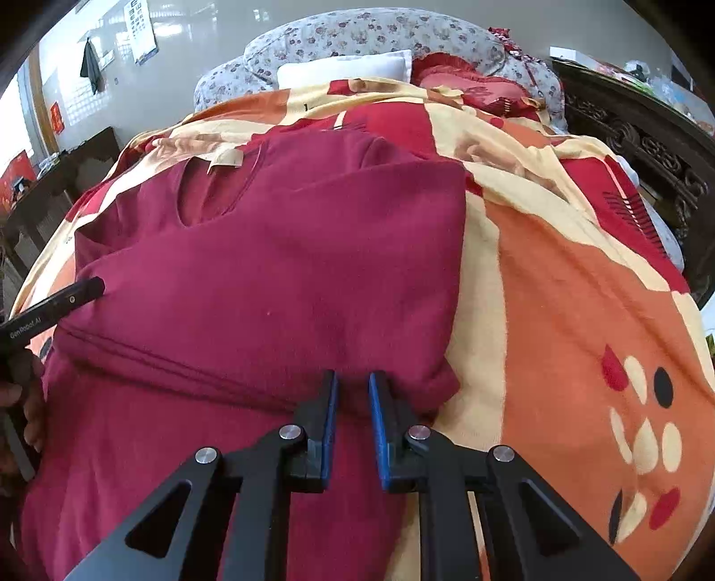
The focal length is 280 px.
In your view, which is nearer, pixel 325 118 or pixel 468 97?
pixel 325 118

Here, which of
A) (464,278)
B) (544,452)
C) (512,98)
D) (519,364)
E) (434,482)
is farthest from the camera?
(512,98)

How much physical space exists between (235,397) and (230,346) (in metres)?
0.03

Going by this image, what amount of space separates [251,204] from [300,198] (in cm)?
4.1

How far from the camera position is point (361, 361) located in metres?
0.12

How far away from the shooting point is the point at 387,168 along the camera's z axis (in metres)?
0.15

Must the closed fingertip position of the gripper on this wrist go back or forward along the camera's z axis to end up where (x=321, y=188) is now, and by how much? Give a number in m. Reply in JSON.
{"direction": "forward", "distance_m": 0.031}

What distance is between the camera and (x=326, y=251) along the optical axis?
13.9cm

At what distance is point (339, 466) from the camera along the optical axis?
96 mm

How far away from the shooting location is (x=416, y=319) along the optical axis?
11.7 centimetres

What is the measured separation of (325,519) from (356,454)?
31 millimetres

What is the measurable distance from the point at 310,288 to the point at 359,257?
0.093 feet

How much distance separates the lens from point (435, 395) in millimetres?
106

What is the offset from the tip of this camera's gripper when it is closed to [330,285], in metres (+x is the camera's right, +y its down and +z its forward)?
(-0.012, -0.047, 0.002)

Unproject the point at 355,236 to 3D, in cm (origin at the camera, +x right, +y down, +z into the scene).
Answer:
(0.1, -3.8, 14.0)

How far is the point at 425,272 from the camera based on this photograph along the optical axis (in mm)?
125

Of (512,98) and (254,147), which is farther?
(512,98)

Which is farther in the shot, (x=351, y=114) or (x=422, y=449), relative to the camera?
(x=351, y=114)

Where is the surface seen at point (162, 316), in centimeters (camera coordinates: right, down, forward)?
(-11.2, 0.5, 13.4)

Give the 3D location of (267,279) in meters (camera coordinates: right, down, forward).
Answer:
(-0.045, -0.015, 0.139)

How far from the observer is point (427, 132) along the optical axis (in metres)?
0.28

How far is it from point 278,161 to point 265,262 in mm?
110

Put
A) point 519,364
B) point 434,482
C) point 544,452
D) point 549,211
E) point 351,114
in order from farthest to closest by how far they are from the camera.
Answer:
point 351,114 > point 549,211 > point 519,364 > point 544,452 > point 434,482

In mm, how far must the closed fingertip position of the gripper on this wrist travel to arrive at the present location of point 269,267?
75

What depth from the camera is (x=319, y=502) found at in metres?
0.09

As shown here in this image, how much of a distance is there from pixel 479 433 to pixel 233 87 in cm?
109.0

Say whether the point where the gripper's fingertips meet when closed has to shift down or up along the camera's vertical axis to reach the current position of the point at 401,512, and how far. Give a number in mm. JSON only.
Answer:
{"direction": "down", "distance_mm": 43}
